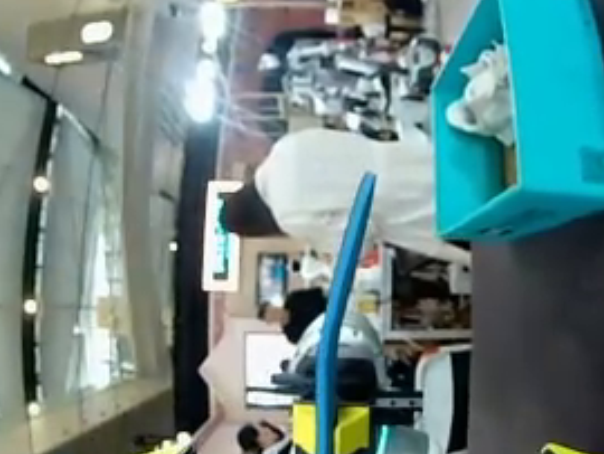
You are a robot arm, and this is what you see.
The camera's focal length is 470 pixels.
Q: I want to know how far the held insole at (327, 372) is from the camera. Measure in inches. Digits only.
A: 9.3
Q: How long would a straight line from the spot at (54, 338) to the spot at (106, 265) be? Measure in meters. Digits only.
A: 1.437
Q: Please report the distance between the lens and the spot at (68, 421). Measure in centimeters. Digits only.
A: 565.0
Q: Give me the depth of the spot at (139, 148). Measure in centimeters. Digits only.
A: 675.9
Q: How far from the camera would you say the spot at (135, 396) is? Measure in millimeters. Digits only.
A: 6970
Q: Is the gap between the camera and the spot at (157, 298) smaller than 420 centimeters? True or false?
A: False.
